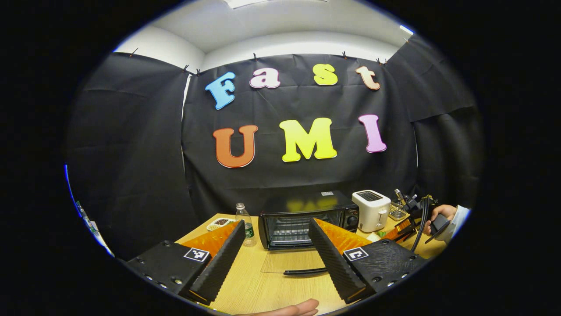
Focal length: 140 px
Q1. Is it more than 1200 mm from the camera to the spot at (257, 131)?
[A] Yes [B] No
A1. [B]

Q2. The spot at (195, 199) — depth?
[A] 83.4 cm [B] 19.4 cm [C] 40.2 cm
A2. [A]

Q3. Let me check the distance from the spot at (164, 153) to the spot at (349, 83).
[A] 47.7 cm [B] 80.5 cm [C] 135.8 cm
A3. [C]

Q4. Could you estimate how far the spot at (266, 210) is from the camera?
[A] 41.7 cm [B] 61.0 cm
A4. [A]

